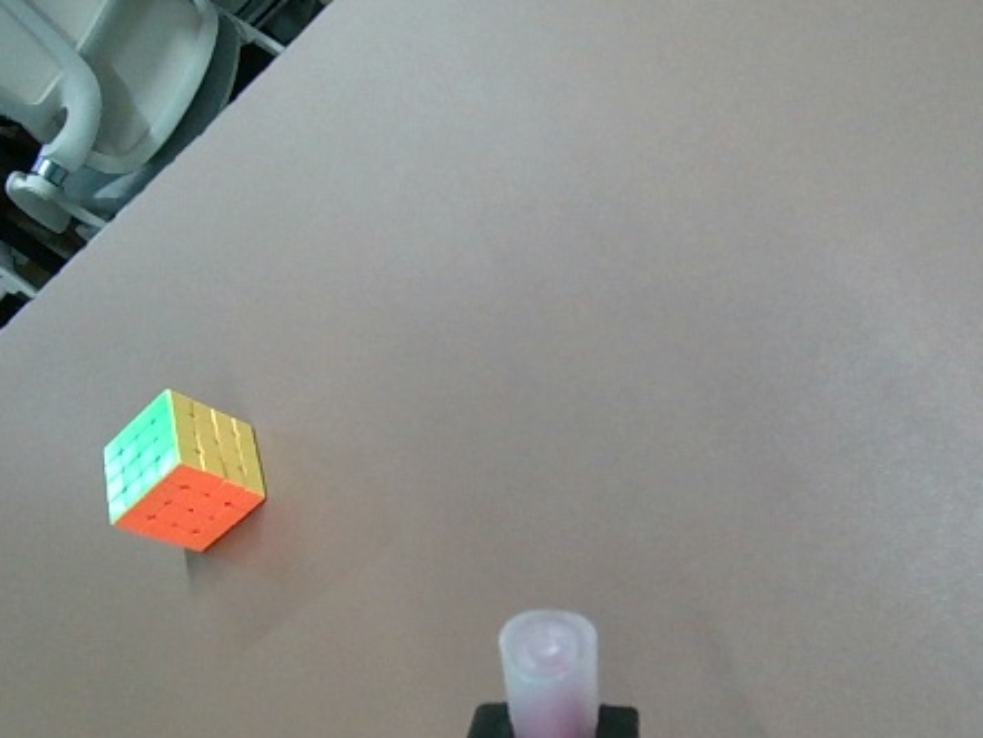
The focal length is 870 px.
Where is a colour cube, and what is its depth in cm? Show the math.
Pixel: (185, 470)
Endpoints: (105, 447), (263, 494)
Size in pixels = √((263 - 105)² + (494 - 447)²) = 165 px
Actual size ≈ 9.6 cm
Depth = focal length × actual size / size in pixels = 870 × 9.6 / 165 = 50.6 cm
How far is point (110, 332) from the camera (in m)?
0.681
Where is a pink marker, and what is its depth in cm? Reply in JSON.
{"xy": [545, 645], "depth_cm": 14.7}
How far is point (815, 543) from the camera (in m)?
0.328
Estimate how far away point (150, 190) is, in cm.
73.2
